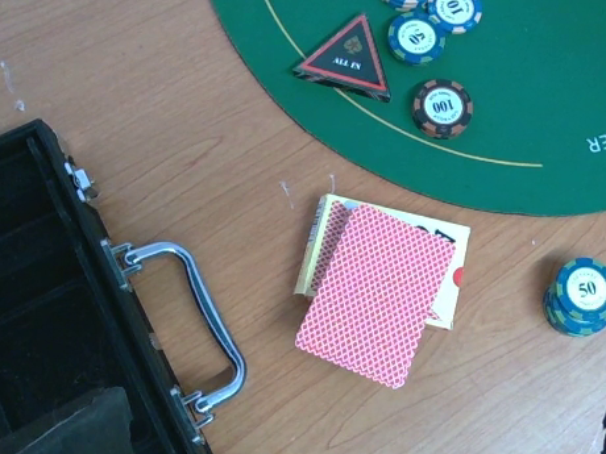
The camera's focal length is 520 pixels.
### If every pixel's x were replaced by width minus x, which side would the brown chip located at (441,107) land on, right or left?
Left.

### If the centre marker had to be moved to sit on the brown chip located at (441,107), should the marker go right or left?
Right.

